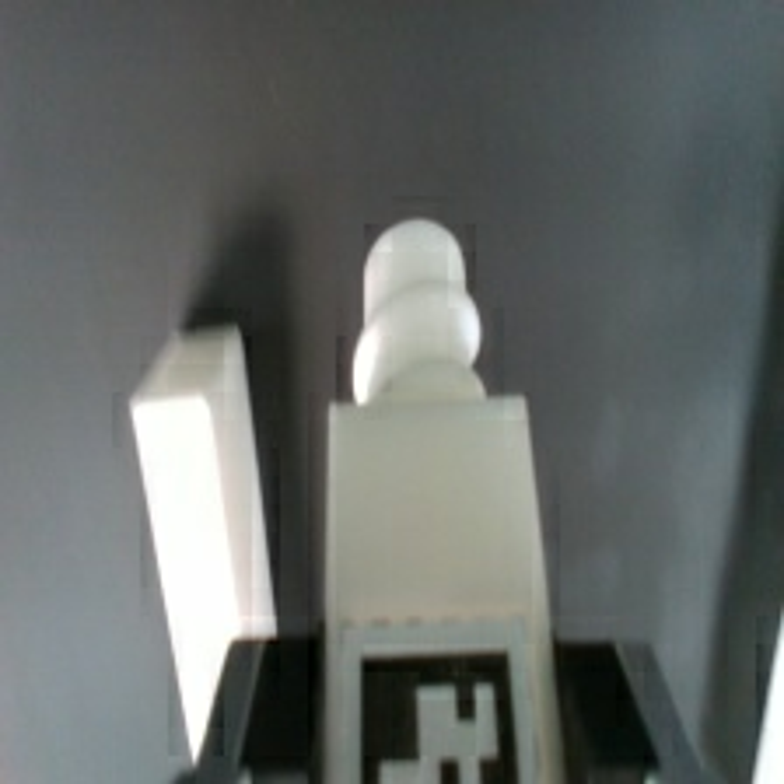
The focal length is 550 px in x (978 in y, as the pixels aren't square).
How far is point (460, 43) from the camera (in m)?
0.152
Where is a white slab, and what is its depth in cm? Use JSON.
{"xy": [201, 491], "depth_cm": 15.3}
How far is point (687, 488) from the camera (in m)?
0.180
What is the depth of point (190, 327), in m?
0.173
